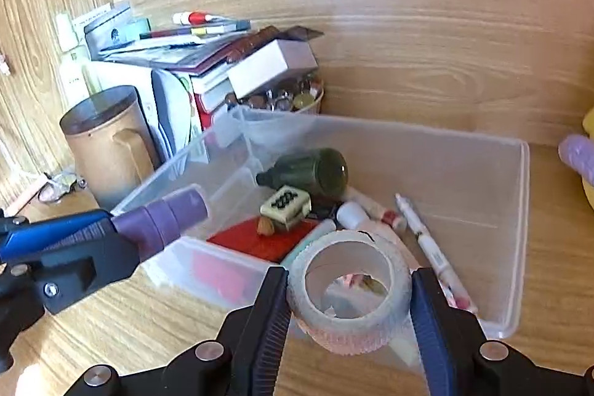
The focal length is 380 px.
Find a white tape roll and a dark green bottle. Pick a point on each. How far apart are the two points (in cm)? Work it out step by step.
White tape roll: pixel (341, 254), depth ≈ 12.4 cm
Dark green bottle: pixel (317, 173), depth ≈ 29.2 cm
Offset in the image plane ≈ 3.8 cm
Depth offset = 29.2 − 12.4 = 16.8 cm
Distance = √(offset in the image plane² + depth offset²) = √(3.8² + 16.8²) = 17.2 cm
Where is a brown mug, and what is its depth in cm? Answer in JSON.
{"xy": [106, 129], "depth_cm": 30.1}
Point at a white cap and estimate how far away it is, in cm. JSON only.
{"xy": [352, 214], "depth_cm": 29.0}
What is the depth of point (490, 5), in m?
0.32
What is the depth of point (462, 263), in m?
0.27
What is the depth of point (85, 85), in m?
0.35
